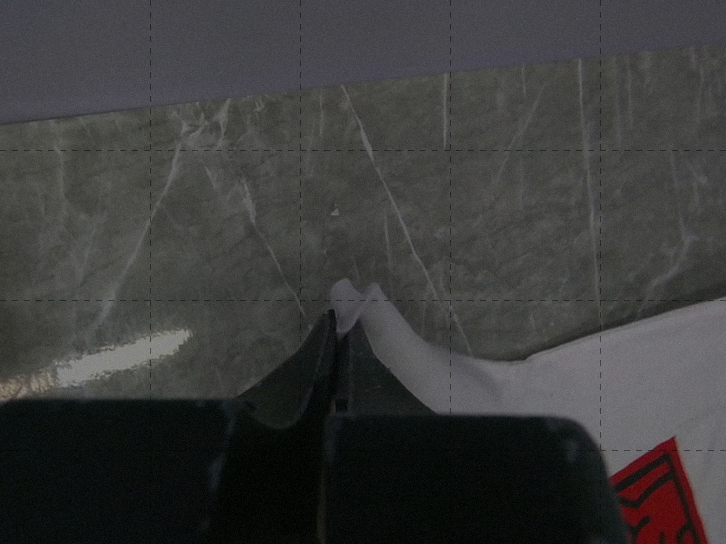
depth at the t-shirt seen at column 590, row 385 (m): 0.373
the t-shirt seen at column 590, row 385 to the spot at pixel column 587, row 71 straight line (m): 0.290
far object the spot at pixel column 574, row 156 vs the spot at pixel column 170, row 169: spot at pixel column 574, row 156
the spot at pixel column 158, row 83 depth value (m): 0.291
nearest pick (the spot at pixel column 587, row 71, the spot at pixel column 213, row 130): spot at pixel column 213, row 130
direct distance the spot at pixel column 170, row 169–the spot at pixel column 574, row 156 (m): 0.339
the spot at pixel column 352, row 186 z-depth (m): 0.328
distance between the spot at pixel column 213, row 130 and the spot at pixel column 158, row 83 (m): 0.046
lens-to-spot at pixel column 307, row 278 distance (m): 0.310
